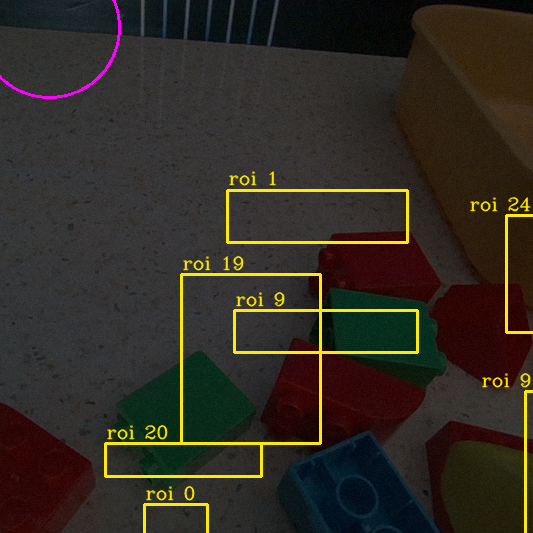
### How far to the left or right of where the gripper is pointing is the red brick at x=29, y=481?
Left 2.0in.

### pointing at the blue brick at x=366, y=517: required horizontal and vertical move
Right 1.8in, then down 1.9in.

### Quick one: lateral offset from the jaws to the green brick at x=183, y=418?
Left 0.3in.

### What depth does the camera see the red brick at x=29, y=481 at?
5.4in.

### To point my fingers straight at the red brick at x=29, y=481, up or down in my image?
Down.

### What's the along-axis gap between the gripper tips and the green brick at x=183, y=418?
2.2in.

